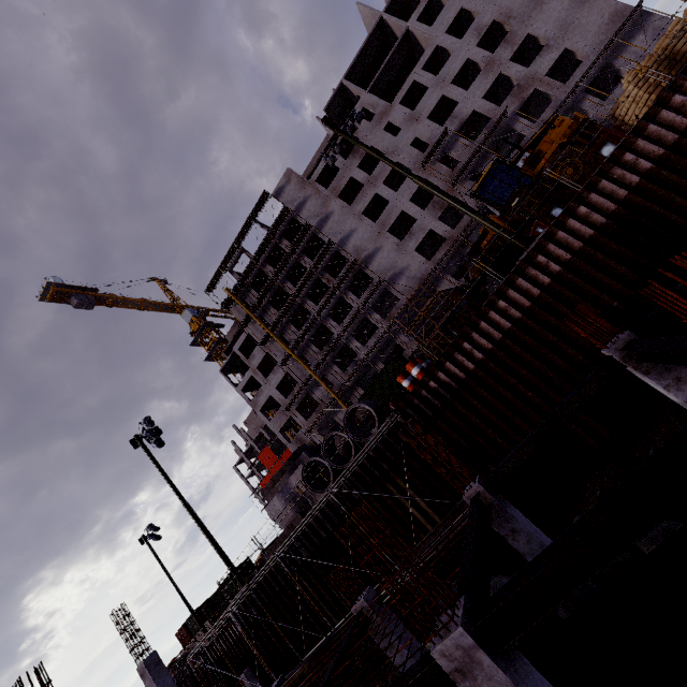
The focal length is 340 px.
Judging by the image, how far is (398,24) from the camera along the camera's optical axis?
3947 cm

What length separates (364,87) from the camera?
45.1 metres

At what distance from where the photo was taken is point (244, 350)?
5003cm

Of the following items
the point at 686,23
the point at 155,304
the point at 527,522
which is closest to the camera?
the point at 527,522

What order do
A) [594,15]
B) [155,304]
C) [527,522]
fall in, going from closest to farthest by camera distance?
[527,522] < [594,15] < [155,304]

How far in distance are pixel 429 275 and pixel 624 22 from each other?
86.0 feet

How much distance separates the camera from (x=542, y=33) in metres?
33.3

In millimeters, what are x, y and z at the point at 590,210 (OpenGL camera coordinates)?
(8413, 4508, -11680)

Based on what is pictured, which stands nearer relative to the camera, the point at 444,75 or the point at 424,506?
the point at 424,506

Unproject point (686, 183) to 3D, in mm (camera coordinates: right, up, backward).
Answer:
(10686, 5000, -10703)

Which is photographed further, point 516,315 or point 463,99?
point 463,99

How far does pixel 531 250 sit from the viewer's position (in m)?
12.4

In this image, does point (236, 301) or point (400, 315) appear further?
point (236, 301)

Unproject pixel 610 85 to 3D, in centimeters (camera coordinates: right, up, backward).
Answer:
(2611, 2527, -3362)

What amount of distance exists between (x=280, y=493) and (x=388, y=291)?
92.1ft

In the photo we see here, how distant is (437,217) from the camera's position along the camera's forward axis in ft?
121

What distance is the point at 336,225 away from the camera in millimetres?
41844

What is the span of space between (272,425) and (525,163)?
3939 centimetres

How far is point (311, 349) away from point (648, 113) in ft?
116

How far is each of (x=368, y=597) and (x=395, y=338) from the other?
30.0m

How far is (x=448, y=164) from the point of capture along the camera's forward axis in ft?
134

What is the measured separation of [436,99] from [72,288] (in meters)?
54.2

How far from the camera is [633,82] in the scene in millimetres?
12141
